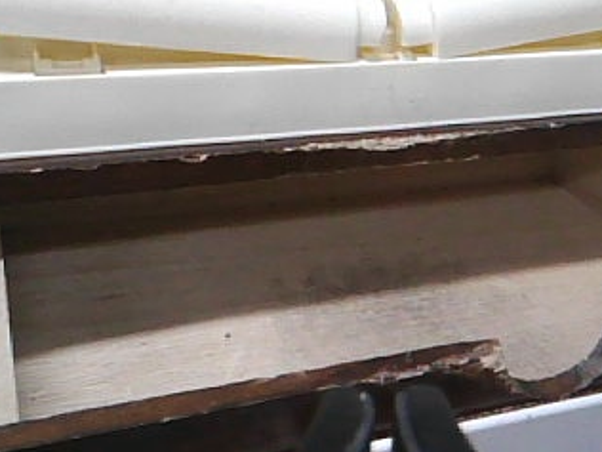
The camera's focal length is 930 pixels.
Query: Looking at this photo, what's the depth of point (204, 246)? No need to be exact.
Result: 429 mm
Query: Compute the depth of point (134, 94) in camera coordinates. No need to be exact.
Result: 315 mm
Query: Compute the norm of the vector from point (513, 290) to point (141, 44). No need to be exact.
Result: 202 mm
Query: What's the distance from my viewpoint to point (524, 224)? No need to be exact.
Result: 470 mm
